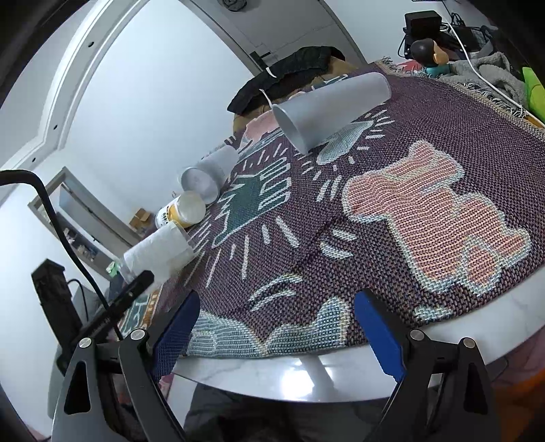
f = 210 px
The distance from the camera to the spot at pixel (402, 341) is 6cm.
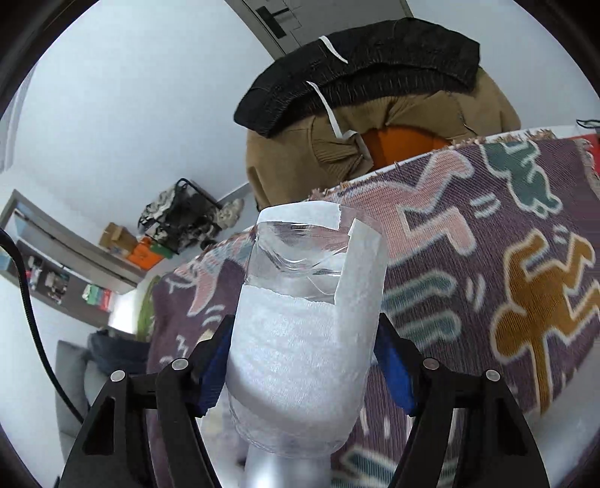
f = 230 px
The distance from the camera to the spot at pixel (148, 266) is 223cm.
